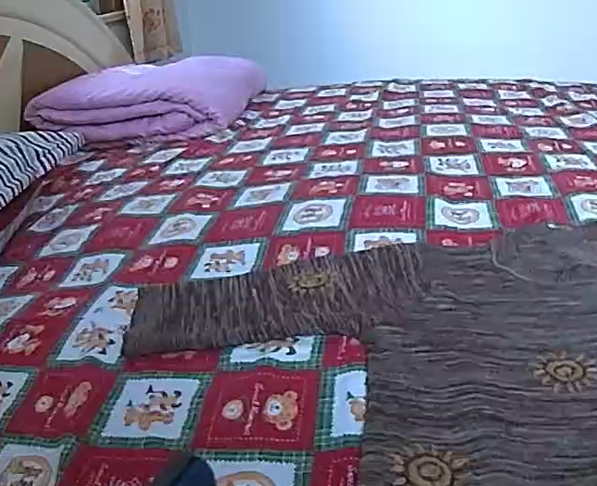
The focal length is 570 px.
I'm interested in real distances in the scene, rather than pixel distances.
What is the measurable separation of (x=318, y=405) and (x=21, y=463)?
25.3cm

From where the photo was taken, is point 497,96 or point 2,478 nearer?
point 2,478

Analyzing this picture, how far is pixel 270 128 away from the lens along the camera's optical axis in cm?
120.9

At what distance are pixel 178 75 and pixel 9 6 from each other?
19.99 inches

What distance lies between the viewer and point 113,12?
68.36 inches

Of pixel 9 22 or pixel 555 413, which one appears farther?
pixel 9 22

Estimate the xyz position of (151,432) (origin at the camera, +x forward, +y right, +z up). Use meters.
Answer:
(0.418, -0.122, -0.143)

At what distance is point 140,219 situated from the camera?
0.824 meters

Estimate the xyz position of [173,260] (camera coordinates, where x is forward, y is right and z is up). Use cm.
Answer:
(69.6, -15.8, -1.9)

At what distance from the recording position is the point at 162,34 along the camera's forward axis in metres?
1.862

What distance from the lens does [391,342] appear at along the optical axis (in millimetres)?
470

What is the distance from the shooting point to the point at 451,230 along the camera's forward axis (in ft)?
2.191

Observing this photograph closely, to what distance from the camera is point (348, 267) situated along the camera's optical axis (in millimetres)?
605

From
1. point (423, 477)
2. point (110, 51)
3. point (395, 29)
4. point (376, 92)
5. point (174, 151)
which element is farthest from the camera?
point (395, 29)

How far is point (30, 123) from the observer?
1.277 meters

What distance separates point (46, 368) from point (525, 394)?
44.0cm

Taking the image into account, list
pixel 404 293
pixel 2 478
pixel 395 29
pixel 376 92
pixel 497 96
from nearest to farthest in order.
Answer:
pixel 2 478
pixel 404 293
pixel 497 96
pixel 376 92
pixel 395 29

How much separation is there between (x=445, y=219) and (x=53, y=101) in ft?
3.341

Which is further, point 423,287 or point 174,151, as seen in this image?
point 174,151

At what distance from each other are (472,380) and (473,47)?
210.3cm

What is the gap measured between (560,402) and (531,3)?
218.5 cm

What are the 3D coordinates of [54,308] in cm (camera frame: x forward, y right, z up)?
(61.5, -29.0, -6.8)

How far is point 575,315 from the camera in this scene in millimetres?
468
